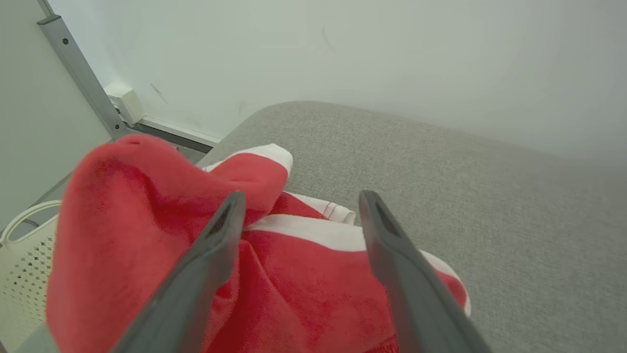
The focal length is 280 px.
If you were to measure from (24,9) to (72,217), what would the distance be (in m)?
0.55

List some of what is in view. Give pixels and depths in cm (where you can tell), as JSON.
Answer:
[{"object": "crumpled red garment", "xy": [298, 301], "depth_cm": 11.8}, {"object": "grey metal post", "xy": [80, 72]}, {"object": "cream perforated basket", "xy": [24, 266]}]

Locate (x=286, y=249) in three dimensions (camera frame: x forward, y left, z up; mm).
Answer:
(136, 13, -36)

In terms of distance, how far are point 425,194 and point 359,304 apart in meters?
0.13

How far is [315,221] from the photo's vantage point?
151 millimetres

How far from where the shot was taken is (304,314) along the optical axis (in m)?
0.11

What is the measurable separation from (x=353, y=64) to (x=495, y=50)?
17.8 centimetres

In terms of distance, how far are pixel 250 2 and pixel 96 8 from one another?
0.36 meters

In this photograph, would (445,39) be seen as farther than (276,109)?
Yes

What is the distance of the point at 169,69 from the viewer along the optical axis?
0.57 metres

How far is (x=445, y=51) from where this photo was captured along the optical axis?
373 mm

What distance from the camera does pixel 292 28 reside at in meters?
0.42

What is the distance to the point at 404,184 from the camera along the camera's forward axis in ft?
0.75

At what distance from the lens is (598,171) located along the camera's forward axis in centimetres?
25.9

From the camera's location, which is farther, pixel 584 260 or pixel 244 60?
pixel 244 60

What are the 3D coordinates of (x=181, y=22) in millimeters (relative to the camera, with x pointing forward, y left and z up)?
(488, 231, 269)

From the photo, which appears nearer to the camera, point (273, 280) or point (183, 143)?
point (273, 280)

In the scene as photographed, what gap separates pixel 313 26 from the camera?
0.41m
